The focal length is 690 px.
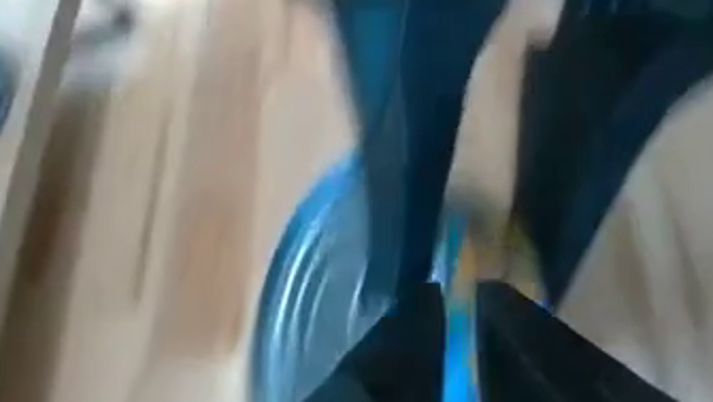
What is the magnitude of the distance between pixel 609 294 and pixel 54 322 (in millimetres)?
203

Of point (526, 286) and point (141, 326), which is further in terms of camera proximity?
point (141, 326)

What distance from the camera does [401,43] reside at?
12.6 centimetres

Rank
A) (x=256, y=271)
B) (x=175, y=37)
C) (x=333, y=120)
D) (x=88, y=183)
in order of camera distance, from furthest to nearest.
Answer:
(x=175, y=37), (x=88, y=183), (x=333, y=120), (x=256, y=271)

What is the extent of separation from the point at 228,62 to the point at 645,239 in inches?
7.47

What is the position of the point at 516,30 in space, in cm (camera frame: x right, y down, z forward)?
(6.0, -6.4, 25.5)

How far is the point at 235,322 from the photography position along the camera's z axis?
239mm

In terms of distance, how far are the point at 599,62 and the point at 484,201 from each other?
0.258 ft

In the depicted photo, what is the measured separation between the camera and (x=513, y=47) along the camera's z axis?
25.1 centimetres

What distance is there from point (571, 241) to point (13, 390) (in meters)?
0.213

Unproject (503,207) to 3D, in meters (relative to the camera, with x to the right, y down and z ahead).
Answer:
(0.048, 0.002, 0.222)

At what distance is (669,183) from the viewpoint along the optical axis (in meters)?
0.204

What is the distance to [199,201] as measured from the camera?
272 millimetres

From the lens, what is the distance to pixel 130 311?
258 mm

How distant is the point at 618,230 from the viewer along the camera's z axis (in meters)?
0.203

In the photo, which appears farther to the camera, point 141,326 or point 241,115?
point 241,115

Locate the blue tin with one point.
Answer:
(335, 317)

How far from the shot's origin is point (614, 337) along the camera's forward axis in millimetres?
189
